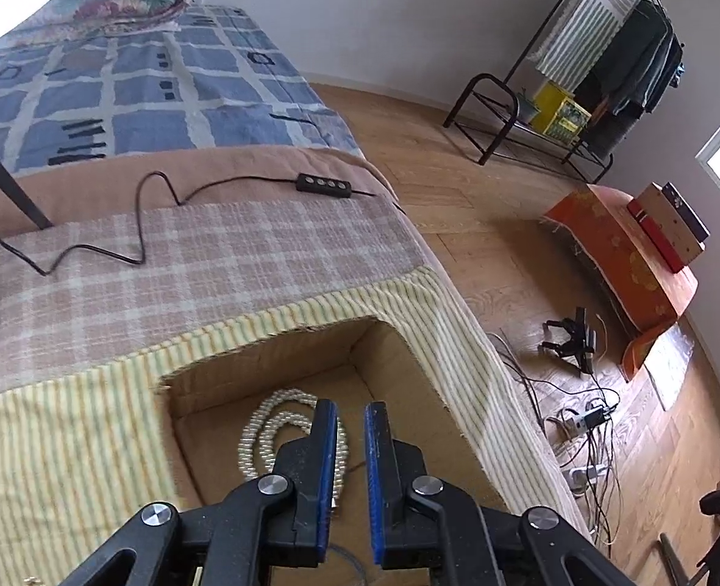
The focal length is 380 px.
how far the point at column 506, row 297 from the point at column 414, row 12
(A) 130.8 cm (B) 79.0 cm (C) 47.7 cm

(A)

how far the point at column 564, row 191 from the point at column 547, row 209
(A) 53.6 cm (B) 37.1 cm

(A)

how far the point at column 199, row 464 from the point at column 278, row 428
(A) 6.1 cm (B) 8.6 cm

(A)

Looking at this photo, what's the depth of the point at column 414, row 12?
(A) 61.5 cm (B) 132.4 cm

(B)

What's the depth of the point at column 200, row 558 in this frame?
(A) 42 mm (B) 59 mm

(B)

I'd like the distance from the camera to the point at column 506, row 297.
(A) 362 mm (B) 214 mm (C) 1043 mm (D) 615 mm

(C)

